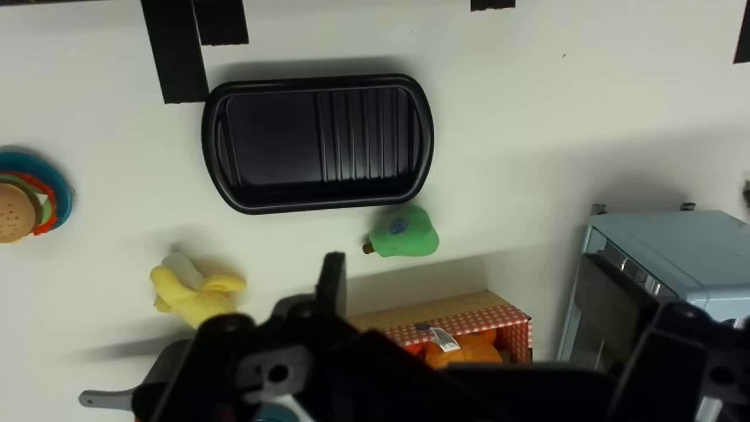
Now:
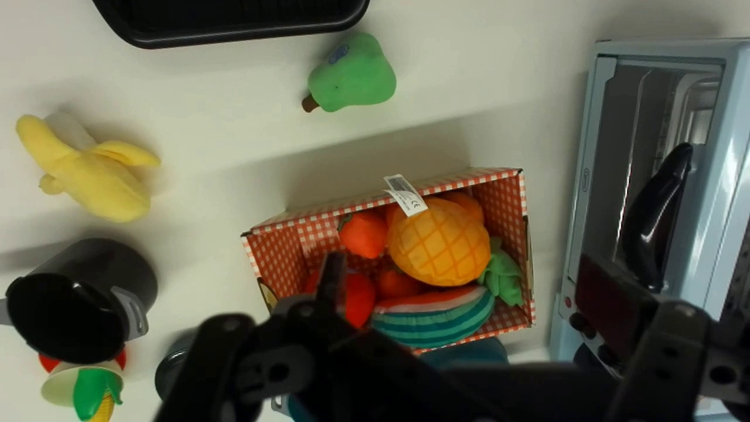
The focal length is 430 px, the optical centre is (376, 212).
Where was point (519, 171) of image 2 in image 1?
[528, 319]
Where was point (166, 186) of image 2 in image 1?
[248, 300]
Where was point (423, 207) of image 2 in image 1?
[456, 347]
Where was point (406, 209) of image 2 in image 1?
[443, 347]
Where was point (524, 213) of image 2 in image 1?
[529, 346]
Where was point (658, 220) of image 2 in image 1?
hidden
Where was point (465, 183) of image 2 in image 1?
[488, 326]
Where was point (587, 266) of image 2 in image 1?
on the gripper
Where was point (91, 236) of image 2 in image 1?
[185, 334]
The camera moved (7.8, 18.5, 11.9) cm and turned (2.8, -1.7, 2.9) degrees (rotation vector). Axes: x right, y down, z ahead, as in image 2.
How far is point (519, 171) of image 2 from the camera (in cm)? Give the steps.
Match in image 1: (528, 319)
Lens distortion: small
Corrected for the turn = (528, 319) rotated by (-2.8, 1.7, -2.9) degrees = (551, 335)
Disparity in y = 335 - 171 = 164 px
Pixels from centre = 335 - 212 = 123 px
Depth = (focal length × move down - pixels from centre × move ahead) / disparity = (430 × 18.5 - 123 × 11.9) / 164 = (7955 - 1463.7) / 164 = 6491.3 / 164 = 39.6 cm
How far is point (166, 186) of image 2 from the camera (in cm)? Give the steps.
Match in image 1: (248, 300)
Lens distortion: small
Corrected for the turn = (248, 300) rotated by (-2.8, 1.7, -2.9) degrees = (266, 327)
Disparity in y = 327 - 186 = 141 px
Pixels from centre = 327 - 212 = 115 px
Depth = (focal length × move down - pixels from centre × move ahead) / disparity = (430 × 18.5 - 115 × 11.9) / 141 = (7955 - 1368.5) / 141 = 6586.5 / 141 = 46.7 cm
